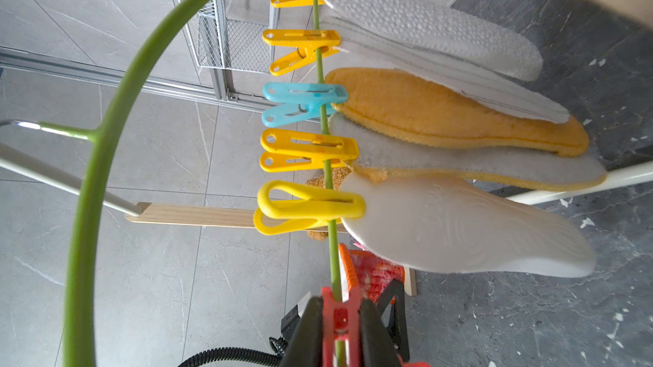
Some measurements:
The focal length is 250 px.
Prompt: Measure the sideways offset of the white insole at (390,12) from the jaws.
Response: right 3.3 cm

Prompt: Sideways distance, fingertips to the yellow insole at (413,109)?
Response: right 4.7 cm

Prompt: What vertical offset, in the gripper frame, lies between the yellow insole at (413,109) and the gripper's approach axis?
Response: up 4.3 cm

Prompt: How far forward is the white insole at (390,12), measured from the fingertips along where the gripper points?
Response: 15.4 cm

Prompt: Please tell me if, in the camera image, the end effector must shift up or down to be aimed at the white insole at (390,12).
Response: up

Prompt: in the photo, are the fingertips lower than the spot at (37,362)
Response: no

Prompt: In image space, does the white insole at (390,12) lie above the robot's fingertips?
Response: yes

